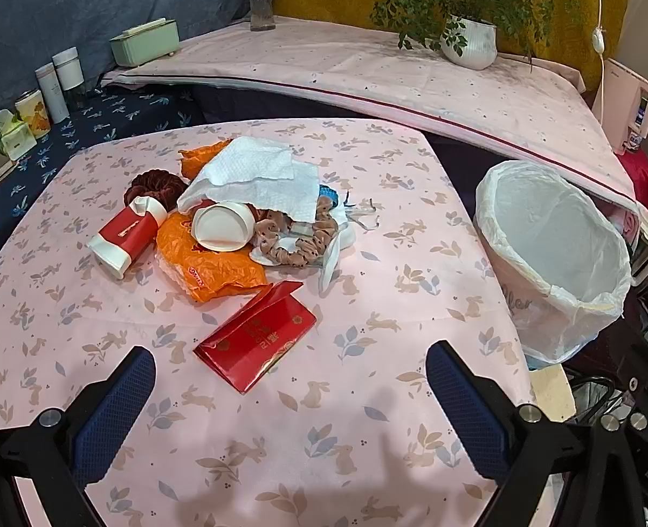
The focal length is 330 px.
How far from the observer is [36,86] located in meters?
0.58

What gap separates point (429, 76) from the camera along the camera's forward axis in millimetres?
632

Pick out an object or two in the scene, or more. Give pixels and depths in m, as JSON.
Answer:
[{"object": "red packet", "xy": [257, 343], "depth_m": 0.258}, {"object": "bench", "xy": [233, 465], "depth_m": 0.201}]

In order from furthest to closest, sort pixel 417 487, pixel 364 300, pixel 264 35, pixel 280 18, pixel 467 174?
pixel 280 18
pixel 264 35
pixel 467 174
pixel 364 300
pixel 417 487

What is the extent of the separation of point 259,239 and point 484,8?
0.91 meters

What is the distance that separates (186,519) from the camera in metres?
0.17

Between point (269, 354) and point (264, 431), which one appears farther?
point (269, 354)

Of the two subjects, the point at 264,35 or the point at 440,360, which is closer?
the point at 440,360

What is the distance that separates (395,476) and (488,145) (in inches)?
19.48

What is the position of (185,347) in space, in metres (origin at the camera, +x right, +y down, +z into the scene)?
(-0.119, 0.074, 0.264)

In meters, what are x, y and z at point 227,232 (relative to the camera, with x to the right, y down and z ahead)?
(-0.086, -0.028, 0.288)

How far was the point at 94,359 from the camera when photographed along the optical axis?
0.25 metres

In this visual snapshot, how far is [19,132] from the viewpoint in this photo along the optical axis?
54.1 centimetres

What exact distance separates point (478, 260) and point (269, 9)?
46.54 inches

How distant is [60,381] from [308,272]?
10.67 inches

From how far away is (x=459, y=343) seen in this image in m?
0.27

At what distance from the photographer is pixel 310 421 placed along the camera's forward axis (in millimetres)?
228

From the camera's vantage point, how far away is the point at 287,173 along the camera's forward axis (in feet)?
1.02
